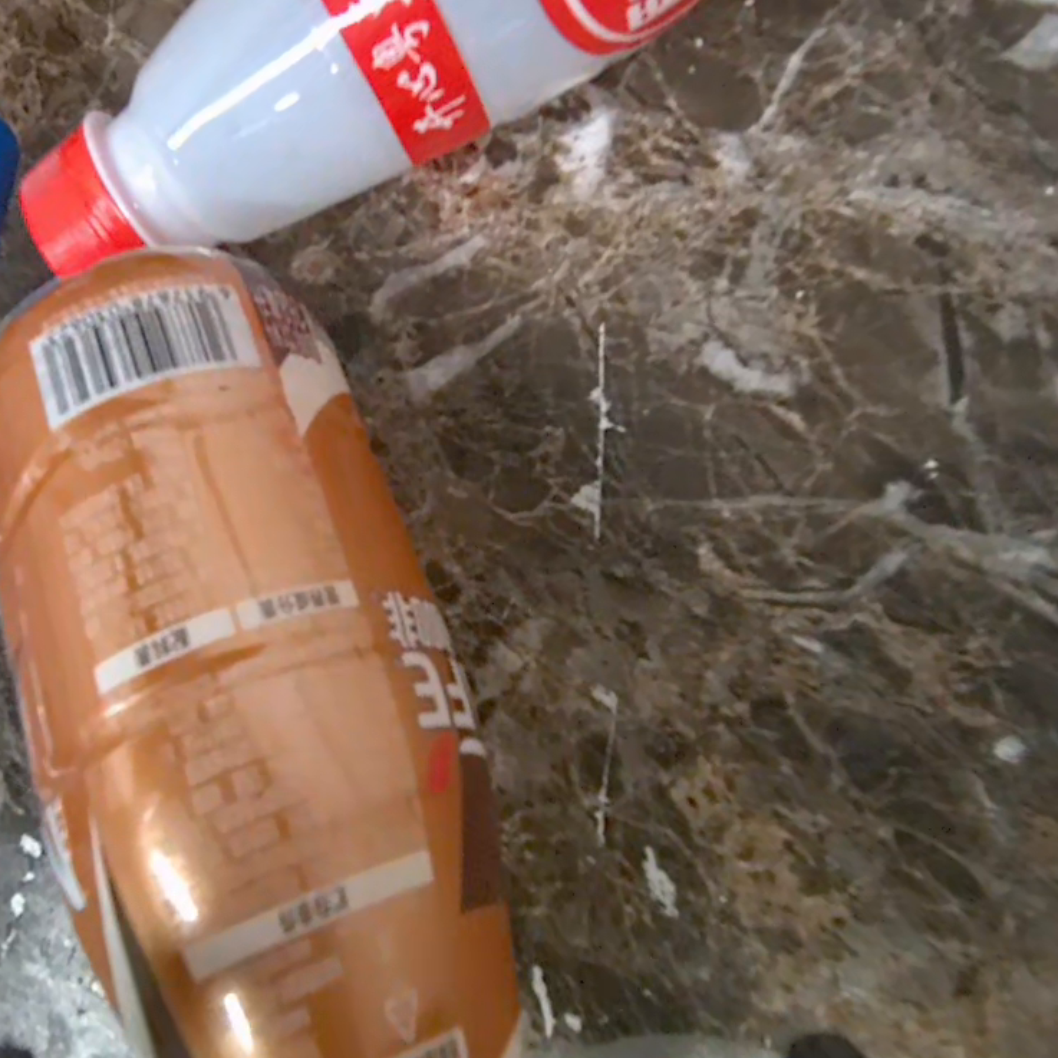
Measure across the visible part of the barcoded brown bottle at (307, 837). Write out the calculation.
Physical size ~ 5.2 cm
Endpoints: (65, 889), (493, 798)
Size in pixels = sqrt((493 - 65)**2 + (889 - 798)**2) = 438 px
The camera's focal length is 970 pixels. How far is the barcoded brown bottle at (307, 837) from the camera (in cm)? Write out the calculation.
Depth = focal length * physical size / size in pixels = 970 * 5.2 / 438 = 11.5 cm
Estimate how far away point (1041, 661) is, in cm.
14.8
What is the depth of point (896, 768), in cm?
15.2
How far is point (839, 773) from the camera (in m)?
0.154
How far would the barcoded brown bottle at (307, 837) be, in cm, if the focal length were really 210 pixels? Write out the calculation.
Depth = focal length * physical size / size in pixels = 210 * 5.2 / 438 = 2.5 cm
